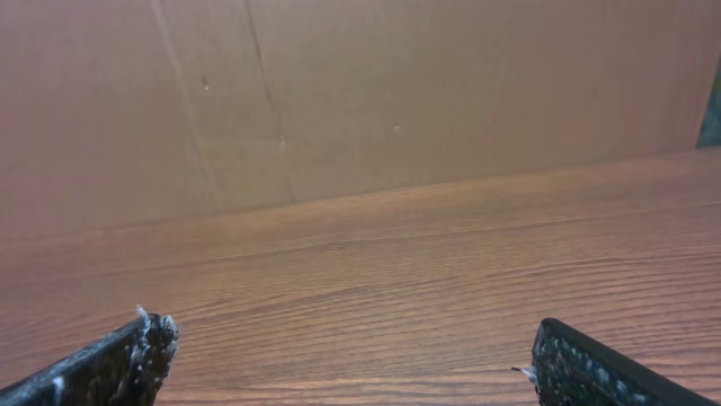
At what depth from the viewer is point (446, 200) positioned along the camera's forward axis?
562 millimetres

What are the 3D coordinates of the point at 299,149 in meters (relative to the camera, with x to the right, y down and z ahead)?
(-0.099, -0.088, 0.620)

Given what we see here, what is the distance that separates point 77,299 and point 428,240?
0.477m

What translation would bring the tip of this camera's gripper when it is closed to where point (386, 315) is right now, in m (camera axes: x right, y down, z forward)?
(0.030, 0.078, 0.269)

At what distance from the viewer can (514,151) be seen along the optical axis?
1.968 ft

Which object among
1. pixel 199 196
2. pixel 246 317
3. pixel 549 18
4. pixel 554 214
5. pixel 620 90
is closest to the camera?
pixel 246 317

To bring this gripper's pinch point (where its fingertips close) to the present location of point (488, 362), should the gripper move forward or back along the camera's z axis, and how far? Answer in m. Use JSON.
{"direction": "forward", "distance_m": 0.200}

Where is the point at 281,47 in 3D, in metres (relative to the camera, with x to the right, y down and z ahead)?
(-0.117, -0.234, 0.557)

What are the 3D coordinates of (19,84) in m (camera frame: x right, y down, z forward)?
(-0.557, -0.193, 0.598)

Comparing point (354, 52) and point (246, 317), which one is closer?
point (246, 317)

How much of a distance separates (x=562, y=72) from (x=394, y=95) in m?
0.254

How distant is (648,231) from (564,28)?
30.8cm

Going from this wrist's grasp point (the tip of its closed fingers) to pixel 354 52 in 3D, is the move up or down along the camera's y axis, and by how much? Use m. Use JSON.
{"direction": "up", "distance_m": 0.261}

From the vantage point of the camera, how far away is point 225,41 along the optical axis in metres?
0.556

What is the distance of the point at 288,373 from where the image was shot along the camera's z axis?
0.318 meters

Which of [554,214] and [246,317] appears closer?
[246,317]

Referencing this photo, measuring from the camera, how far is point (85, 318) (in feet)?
1.458

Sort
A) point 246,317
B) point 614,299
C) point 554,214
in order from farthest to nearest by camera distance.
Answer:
point 554,214, point 246,317, point 614,299

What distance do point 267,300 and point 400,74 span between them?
1.248 feet

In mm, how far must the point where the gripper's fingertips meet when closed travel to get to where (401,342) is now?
255

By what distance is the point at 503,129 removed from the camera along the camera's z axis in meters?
0.587

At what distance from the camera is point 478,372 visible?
0.945 ft

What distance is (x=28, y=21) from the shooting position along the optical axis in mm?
557

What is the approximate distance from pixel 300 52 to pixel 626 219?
0.497 m

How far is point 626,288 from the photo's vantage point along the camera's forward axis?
1.117 ft

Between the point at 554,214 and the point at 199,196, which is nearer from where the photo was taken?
the point at 554,214

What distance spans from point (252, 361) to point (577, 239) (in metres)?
0.375
